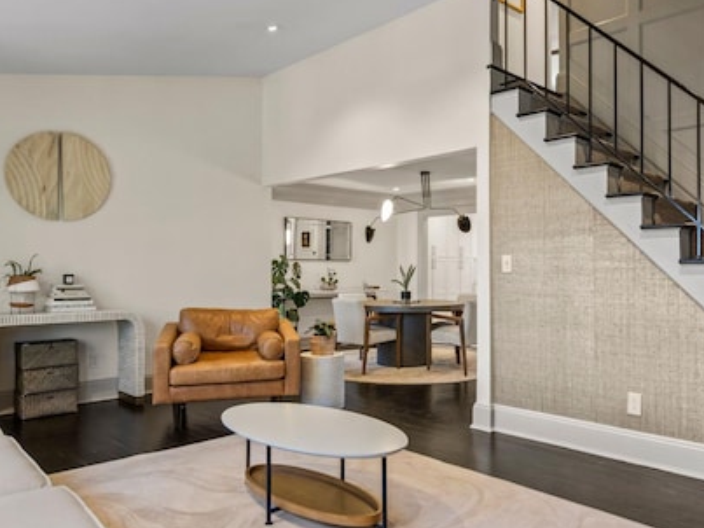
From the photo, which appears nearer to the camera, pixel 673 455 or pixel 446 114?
pixel 673 455

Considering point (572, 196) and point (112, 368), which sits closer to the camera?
point (572, 196)

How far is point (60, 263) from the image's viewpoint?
5.50 meters

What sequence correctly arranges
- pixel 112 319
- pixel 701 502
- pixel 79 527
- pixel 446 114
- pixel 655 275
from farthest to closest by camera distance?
pixel 112 319
pixel 446 114
pixel 655 275
pixel 701 502
pixel 79 527

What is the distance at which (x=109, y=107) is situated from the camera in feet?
18.7

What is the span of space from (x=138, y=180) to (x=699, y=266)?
472cm

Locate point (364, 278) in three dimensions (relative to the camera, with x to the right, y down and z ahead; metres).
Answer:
(0.22, 0.24, 9.71)

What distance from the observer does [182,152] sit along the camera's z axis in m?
6.01

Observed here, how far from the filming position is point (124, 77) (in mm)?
5749

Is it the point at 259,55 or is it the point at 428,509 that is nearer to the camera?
the point at 428,509

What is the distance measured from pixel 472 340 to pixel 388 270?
209cm

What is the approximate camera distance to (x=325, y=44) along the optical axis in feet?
17.4

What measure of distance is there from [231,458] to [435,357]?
4.18 m

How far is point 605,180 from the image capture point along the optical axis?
355 cm

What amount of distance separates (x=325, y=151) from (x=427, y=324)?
2250mm

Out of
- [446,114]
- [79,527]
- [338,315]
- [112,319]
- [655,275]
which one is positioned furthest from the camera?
[338,315]

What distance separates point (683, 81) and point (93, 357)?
5.23m

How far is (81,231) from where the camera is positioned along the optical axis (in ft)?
18.4

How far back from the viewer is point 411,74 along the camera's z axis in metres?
4.66

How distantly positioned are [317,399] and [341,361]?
14.4 inches

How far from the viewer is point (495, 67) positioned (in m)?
4.10

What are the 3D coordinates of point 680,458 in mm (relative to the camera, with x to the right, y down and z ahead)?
(1816, 1078, 3198)

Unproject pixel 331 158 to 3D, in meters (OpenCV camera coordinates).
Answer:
(-0.17, -0.95, 5.52)
